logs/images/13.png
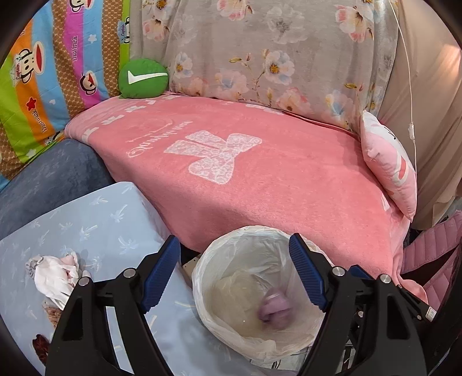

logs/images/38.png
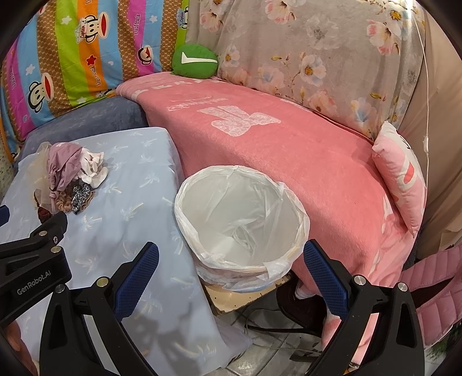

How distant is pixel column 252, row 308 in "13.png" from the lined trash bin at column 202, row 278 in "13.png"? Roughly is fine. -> approx. 21 cm
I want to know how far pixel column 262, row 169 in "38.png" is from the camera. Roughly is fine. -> approx. 41 cm
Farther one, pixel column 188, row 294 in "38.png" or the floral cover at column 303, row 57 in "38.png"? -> the floral cover at column 303, row 57 in "38.png"
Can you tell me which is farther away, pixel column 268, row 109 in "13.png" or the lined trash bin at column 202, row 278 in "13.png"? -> pixel column 268, row 109 in "13.png"
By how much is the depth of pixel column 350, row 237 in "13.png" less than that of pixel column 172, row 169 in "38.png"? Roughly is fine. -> 10 cm
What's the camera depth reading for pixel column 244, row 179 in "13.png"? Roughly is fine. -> approx. 41 cm
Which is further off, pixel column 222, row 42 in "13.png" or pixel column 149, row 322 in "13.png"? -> pixel column 222, row 42 in "13.png"
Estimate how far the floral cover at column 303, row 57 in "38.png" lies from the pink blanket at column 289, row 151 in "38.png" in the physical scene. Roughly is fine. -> approx. 66 cm
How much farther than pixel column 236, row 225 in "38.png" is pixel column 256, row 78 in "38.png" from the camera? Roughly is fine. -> approx. 44 cm
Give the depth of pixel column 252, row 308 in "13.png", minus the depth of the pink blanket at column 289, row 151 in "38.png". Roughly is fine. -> -10 cm
